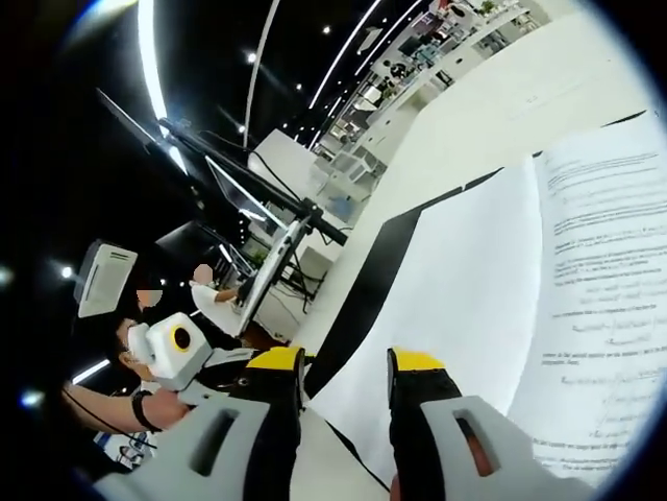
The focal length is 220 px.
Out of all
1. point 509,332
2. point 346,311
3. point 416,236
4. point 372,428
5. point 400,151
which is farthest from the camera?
point 400,151

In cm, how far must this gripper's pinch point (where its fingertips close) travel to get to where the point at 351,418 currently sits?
10.2

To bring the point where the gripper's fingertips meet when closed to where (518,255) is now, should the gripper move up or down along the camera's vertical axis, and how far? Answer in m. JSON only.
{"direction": "up", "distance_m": 0.062}

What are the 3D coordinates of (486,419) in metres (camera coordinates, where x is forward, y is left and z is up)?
(0.047, -0.049, -0.055)

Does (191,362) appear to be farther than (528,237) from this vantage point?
Yes

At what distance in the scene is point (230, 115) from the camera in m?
2.80

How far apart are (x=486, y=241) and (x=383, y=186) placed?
0.45 metres

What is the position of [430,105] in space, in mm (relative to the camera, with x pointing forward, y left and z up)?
(687, -358, 603)

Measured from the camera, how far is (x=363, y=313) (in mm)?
281

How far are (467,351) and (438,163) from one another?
13.15 inches

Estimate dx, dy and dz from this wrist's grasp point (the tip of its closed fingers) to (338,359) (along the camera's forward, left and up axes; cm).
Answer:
(13.6, 0.9, -7.1)

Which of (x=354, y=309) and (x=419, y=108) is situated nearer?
(x=354, y=309)

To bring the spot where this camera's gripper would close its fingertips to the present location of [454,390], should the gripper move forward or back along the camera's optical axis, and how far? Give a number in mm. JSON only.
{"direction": "back", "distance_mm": 56}

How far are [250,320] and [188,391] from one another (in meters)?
0.26

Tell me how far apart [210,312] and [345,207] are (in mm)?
2911

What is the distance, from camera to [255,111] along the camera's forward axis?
3.37 metres

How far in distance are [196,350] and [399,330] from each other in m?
0.21

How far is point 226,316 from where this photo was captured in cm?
186.1

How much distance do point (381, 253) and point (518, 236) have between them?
0.23 metres

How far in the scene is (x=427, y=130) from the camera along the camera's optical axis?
0.52 meters

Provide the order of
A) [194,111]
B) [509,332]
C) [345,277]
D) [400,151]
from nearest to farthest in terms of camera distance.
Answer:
[509,332]
[345,277]
[400,151]
[194,111]

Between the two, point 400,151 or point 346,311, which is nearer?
point 346,311

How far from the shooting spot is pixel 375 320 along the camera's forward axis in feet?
0.81

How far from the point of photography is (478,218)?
185mm

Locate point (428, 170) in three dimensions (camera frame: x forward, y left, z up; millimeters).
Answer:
(366, -161, 157)

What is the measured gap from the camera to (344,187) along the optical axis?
3526 mm

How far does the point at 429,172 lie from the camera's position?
14.01 inches
